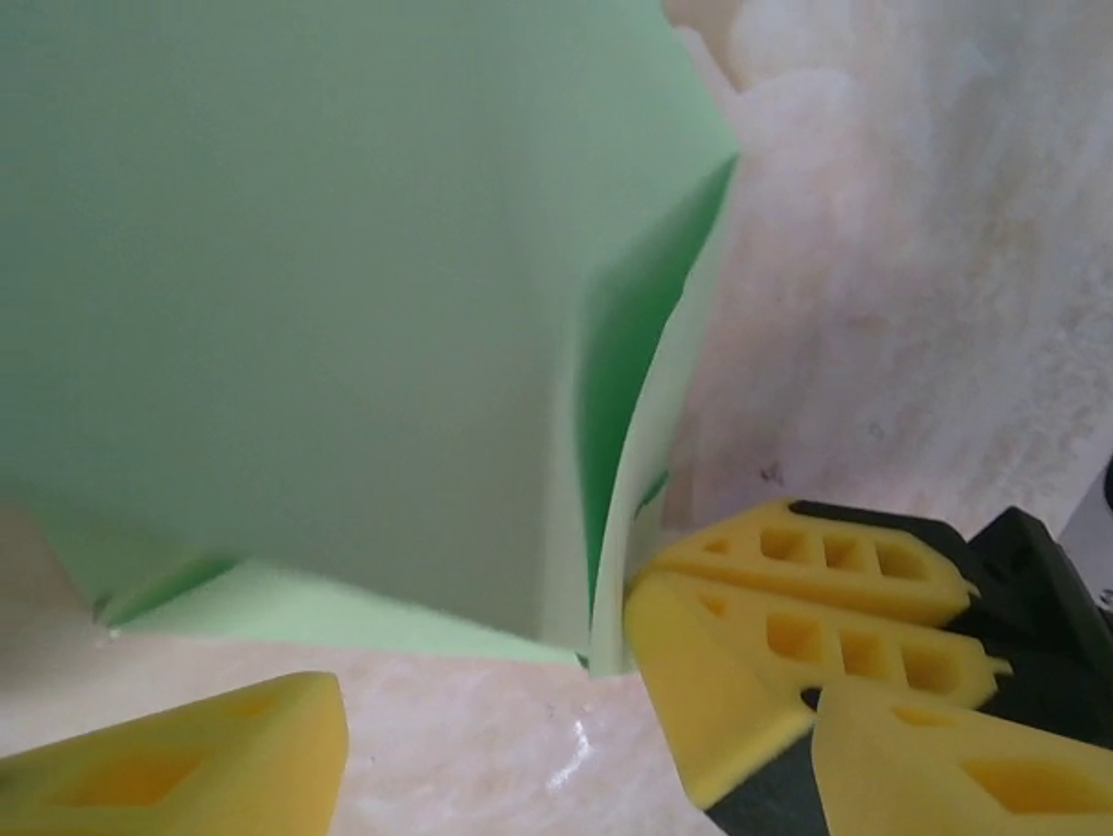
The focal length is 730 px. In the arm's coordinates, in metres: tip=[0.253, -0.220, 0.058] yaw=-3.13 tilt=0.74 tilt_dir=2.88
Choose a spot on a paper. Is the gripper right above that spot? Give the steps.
Paper: pixel (327, 248)
Where the gripper would land: (397, 523)
Offset right in the picture ≈ -0.001 m
Offset up in the picture ≈ 0.048 m
Picture right, in the arm's axes = (cos(yaw), sin(yaw)) = (cos(-3.13), sin(-3.13)) = (-1.000, -0.012)
Picture up, in the arm's axes = (-sin(yaw), cos(yaw)) = (0.012, -1.000)
Move = offset right · picture right + offset up · picture up = -0.001 · (-1.000, -0.012) + 0.048 · (0.012, -1.000) = (0.002, -0.048) m
Goal = tip + move = (0.253, -0.220) + (0.002, -0.048) = (0.255, -0.268) m
Length of the move = √(0.002² + (-0.048)²) = 0.048 m
Lined up (within 0.02 m)? 0.048 ≥ 0.02, so no
